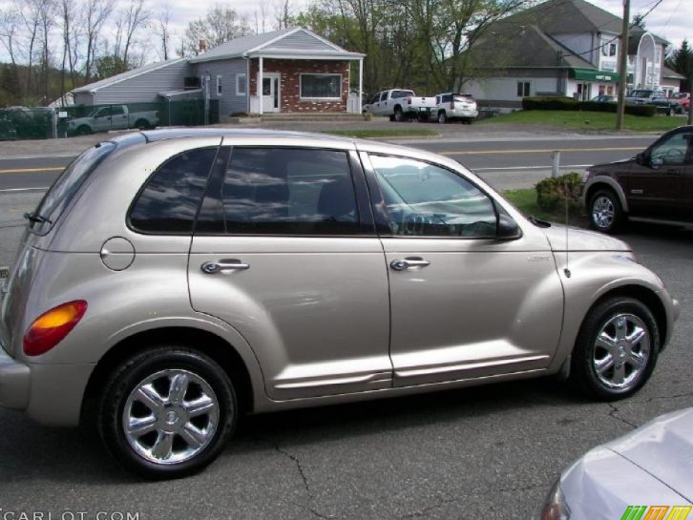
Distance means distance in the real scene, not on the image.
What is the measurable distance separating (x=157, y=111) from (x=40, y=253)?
40.4m

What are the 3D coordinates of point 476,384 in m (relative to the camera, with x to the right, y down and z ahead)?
(0.80, 0.77, 5.03)

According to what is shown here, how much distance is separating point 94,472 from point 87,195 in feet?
4.77

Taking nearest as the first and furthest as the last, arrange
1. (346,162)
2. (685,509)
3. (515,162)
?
(685,509) → (346,162) → (515,162)

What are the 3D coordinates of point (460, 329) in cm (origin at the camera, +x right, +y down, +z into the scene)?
(68, 41, 489)

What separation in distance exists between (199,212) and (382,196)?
42.8 inches

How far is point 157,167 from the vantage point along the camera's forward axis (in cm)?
432

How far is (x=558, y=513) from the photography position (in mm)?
2698

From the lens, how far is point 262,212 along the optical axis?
447cm

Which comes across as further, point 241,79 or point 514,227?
point 241,79

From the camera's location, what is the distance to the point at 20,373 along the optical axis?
157 inches

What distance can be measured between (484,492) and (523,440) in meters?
0.78

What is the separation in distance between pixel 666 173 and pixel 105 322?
31.0ft

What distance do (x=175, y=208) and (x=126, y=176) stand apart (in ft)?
0.99

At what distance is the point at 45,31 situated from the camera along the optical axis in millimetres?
68284

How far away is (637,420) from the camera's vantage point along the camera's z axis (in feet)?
16.8

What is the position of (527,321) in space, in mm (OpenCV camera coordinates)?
(1113, 376, 5067)

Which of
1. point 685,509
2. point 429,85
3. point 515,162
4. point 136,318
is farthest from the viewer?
point 429,85

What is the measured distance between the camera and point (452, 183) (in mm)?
5070

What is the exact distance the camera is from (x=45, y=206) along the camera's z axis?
4.57 m

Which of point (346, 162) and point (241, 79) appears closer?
point (346, 162)

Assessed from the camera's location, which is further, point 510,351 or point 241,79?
point 241,79

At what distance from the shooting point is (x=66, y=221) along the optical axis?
416 cm
